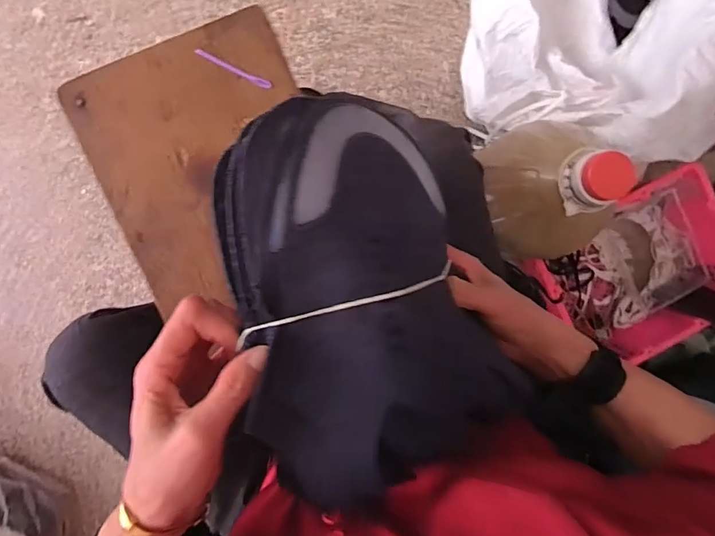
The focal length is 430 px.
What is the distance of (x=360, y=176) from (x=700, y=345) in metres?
0.957

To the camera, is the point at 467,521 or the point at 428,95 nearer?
the point at 467,521

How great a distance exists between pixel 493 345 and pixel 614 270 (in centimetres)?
73.8

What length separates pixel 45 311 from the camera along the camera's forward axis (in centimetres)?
85.1

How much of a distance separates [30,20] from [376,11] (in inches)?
26.14

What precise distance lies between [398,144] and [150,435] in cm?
24.9

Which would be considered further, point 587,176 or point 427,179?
point 587,176

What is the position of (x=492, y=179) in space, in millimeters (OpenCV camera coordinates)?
(193, -126, 623)

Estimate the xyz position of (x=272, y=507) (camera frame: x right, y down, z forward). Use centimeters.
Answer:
(-6.3, 17.7, 32.1)

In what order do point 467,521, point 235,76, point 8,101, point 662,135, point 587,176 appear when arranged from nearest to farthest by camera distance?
point 467,521
point 235,76
point 587,176
point 662,135
point 8,101

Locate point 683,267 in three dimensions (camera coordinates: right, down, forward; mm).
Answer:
(718, -2, 957)

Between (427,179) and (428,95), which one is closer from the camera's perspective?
(427,179)

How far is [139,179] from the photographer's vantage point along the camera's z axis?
453mm

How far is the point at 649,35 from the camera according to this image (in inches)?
26.71

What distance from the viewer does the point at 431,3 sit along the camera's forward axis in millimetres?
873

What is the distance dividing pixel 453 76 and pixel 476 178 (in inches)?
21.45

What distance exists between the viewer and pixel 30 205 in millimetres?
834

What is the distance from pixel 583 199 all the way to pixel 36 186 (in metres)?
0.949

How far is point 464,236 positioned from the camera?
46.6 cm

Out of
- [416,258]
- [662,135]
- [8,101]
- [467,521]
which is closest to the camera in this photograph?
[467,521]

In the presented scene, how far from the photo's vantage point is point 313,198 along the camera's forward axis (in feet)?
0.851

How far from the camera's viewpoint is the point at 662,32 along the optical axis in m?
0.655

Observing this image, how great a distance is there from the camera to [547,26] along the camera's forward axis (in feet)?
2.599
